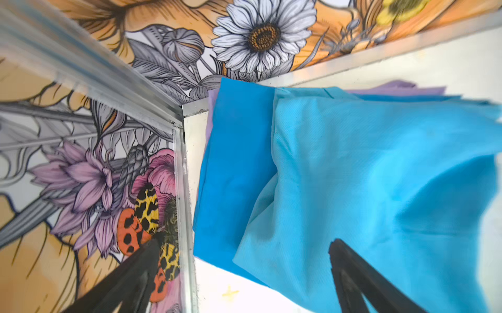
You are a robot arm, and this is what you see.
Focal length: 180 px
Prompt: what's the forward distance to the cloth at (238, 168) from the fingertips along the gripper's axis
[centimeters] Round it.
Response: Approximately 12 cm

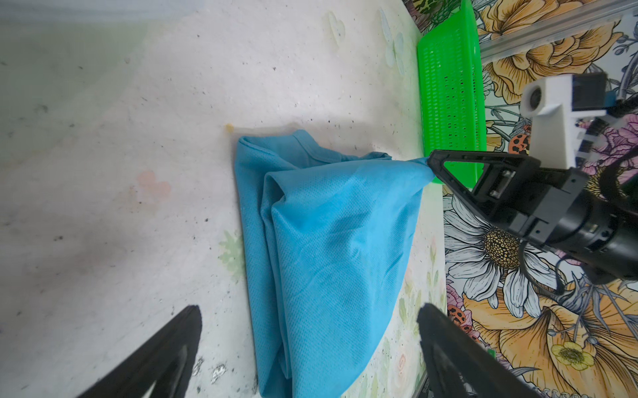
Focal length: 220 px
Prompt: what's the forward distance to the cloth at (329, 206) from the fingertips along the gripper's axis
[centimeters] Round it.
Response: Approximately 8 cm

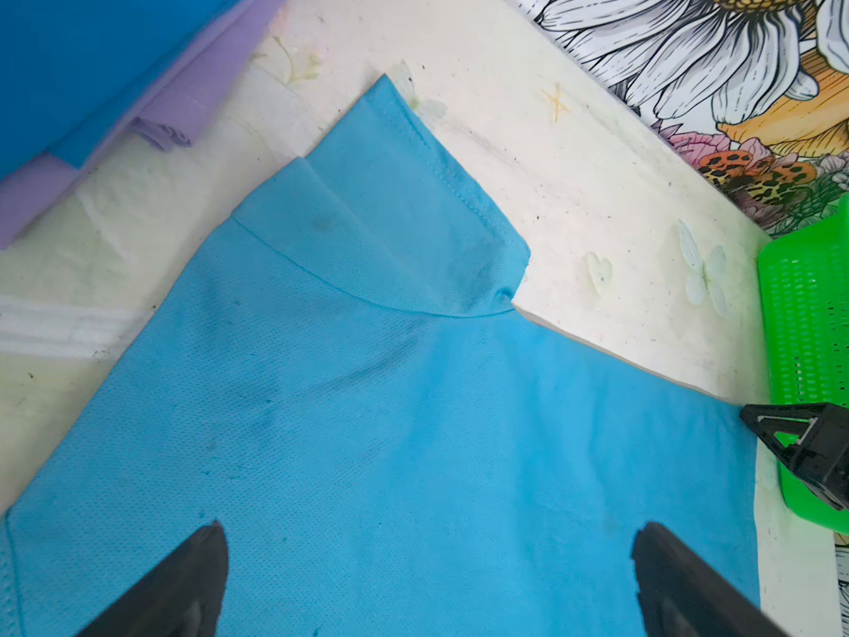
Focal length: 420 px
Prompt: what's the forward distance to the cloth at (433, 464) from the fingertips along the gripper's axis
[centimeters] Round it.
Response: Approximately 11 cm

